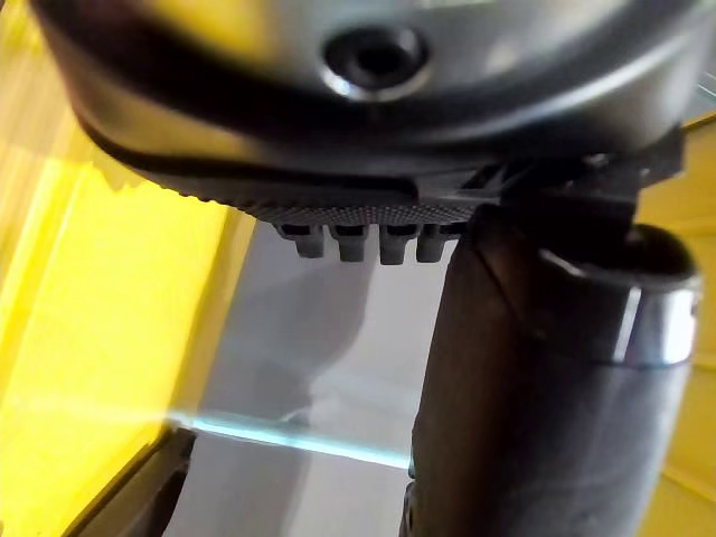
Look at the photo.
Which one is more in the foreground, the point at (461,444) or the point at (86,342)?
point at (461,444)
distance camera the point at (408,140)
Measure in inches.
1.9
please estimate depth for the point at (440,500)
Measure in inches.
2.5
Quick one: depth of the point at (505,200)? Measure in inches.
2.4
